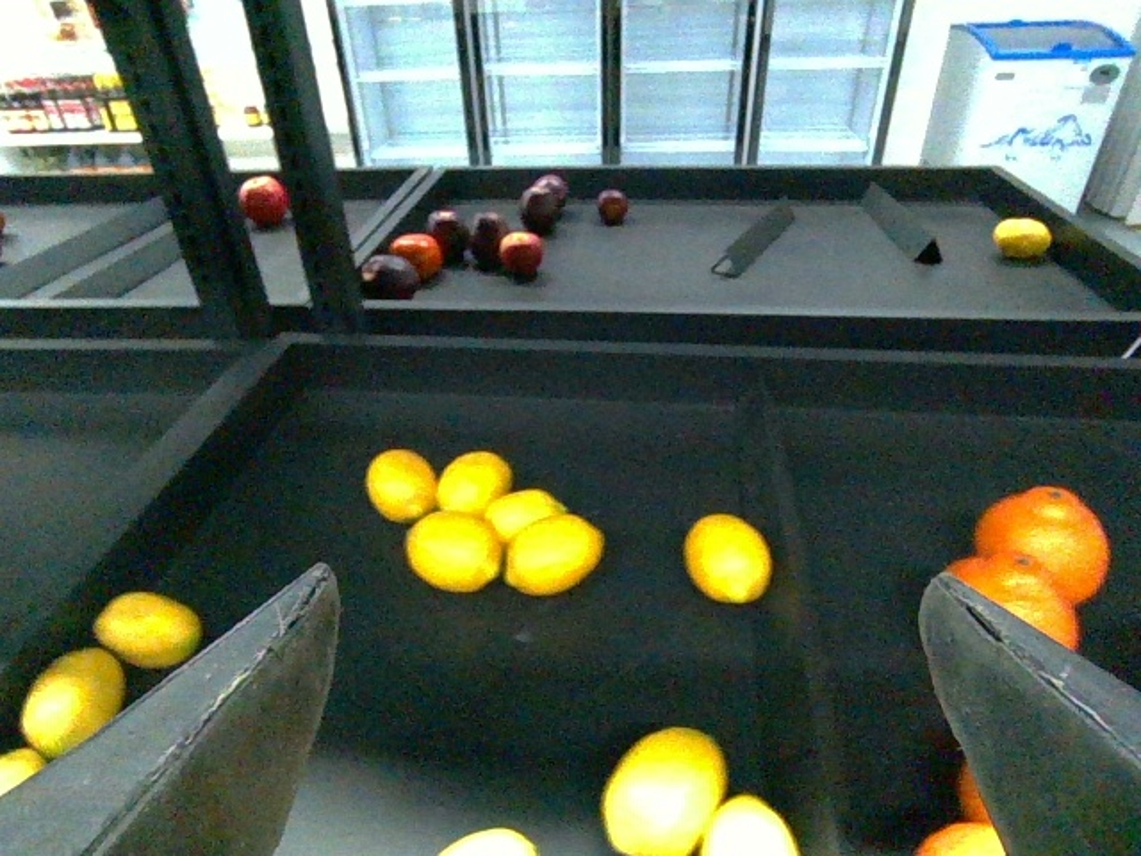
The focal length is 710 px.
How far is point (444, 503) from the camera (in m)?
0.69
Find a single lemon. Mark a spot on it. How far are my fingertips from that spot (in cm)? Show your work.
Where the fingertips would meet: pixel (626, 596), depth ≈ 10.0 cm
Single lemon: pixel (730, 559), depth ≈ 59.0 cm
Forward = object depth - fingertip depth = 59.0 - 10.0 = 49.0 cm
Right of the fingertips ≈ 12.4 cm
Down from the fingertips ≈ 7.9 cm
Total distance = √(forward² + right² + down²) = √(49.0² + 12.4² + 7.9²) = 51.2 cm
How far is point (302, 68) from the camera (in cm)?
79.2
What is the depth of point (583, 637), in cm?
59.7
